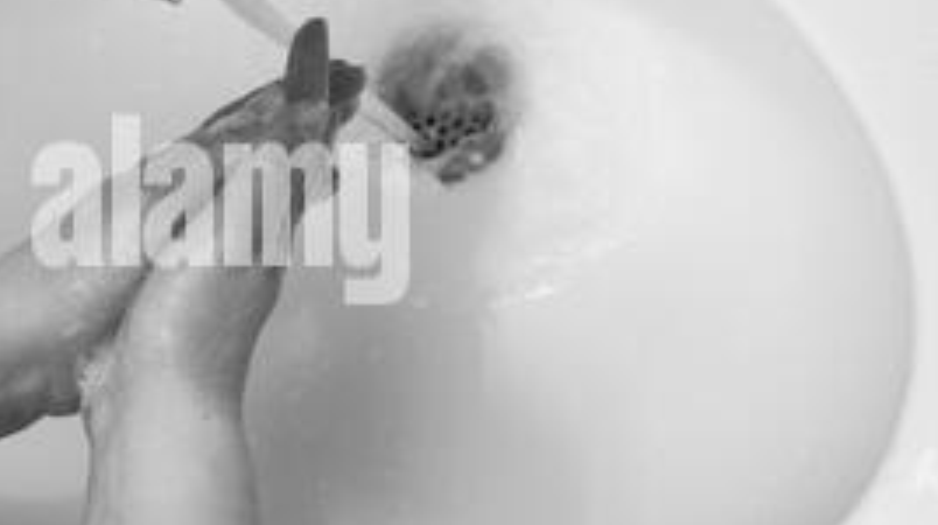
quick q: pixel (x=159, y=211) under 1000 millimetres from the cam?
Yes

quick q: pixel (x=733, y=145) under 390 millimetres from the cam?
No

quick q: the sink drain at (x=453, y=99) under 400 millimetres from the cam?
No

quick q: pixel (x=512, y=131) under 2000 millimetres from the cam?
Yes

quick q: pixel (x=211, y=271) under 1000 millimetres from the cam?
Yes

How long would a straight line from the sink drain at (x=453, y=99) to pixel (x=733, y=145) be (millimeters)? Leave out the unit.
120

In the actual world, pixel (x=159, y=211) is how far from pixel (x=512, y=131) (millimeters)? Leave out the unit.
188

